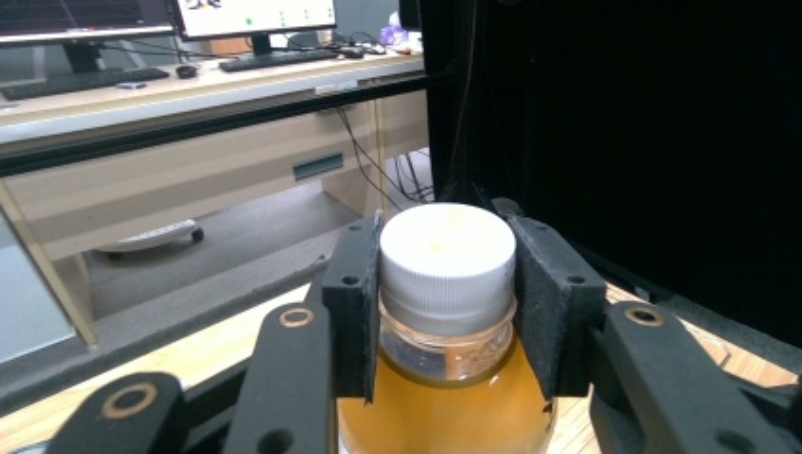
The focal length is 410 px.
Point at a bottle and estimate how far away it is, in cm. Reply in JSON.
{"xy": [460, 403], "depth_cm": 7.9}
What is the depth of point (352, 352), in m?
0.073
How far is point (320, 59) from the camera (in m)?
1.584
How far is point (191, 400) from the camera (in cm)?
6.1
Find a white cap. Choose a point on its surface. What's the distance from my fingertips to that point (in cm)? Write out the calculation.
Where the fingertips would meet: at (439, 250), depth ~ 11.2 cm
White cap: at (447, 265), depth ~ 7.8 cm
Forward = object depth - fingertip depth = 7.8 - 11.2 = -3.4 cm
Right of the fingertips ~ -0.2 cm
Down from the fingertips ~ 0.1 cm
Straight-line distance = sqrt(forward**2 + right**2 + down**2) = sqrt((-3.4)**2 + (-0.2)**2 + 0.1**2) = 3.4 cm
